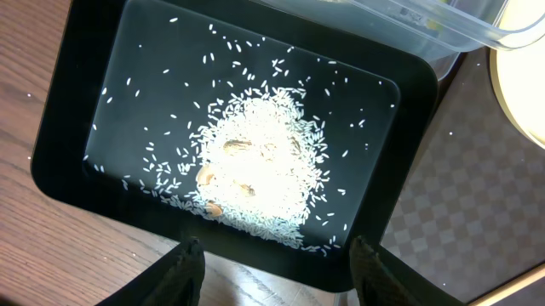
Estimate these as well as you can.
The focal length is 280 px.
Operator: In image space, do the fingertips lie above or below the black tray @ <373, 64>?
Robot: below
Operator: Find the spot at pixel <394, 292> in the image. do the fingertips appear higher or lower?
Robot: higher
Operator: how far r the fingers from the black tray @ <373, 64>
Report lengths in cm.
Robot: 18.1
